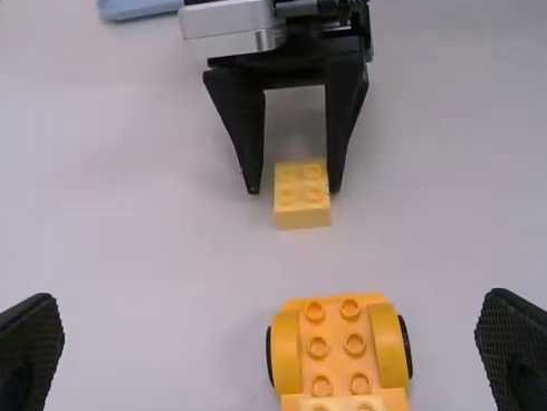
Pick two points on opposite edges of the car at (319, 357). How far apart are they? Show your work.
True size: about 5.9 cm
Edges: (267, 357), (410, 357)
Apparent size = 410 - 267 = 143 px
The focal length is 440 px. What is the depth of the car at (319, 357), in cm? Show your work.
Distance = focal length * true size / apparent size = 440 * 5.9 / 143 = 18.2 cm
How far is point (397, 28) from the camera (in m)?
0.37
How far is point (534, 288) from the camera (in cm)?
21.2
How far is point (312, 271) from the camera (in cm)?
24.0
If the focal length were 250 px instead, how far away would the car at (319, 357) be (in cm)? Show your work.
Distance = focal length * true size / apparent size = 250 * 5.9 / 143 = 10.3 cm
